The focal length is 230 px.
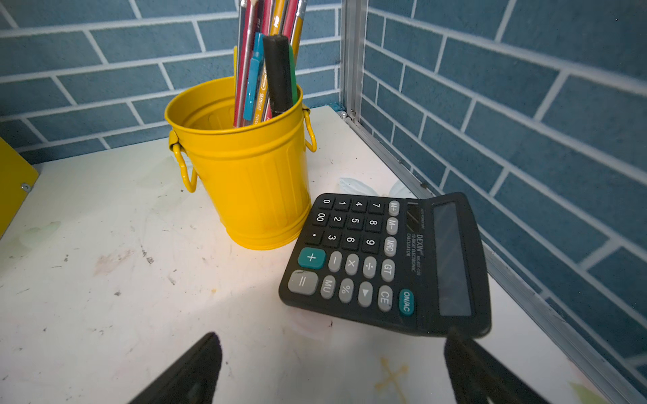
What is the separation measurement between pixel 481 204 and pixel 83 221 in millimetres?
446

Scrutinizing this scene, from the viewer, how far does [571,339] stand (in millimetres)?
203

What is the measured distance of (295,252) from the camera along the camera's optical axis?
0.200 meters

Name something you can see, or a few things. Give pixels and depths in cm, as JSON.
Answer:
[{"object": "calculator", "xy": [381, 262], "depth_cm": 18.3}, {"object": "pencil cup", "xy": [245, 167], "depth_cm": 16.1}]

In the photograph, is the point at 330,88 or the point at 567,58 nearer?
the point at 567,58

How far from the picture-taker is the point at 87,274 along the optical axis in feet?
0.673

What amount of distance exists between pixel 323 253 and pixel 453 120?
21.9 centimetres

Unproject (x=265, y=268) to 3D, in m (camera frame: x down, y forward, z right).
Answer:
(0.050, 0.208, -0.058)

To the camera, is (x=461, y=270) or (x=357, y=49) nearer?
(x=461, y=270)

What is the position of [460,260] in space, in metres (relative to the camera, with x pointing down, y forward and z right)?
(0.035, 0.172, 0.099)

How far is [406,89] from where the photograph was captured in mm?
329

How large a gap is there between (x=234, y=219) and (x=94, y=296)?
13.1 cm

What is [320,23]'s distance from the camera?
1.235 feet

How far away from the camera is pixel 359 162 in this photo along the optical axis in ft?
1.020

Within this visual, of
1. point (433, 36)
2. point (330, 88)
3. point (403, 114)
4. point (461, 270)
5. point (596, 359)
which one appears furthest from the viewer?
point (330, 88)

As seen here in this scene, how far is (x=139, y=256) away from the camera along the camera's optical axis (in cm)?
21.8

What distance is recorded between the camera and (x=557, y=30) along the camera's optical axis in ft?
0.567

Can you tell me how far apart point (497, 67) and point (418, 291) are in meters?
0.210
